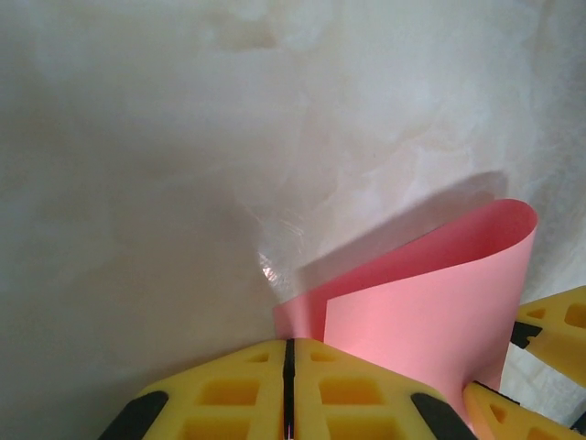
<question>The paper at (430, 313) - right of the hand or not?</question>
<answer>Yes</answer>
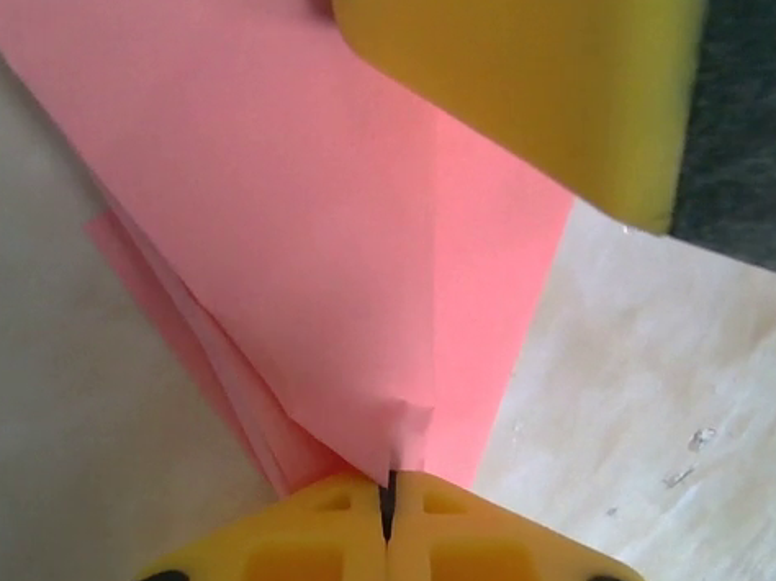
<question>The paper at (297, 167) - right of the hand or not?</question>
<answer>No</answer>
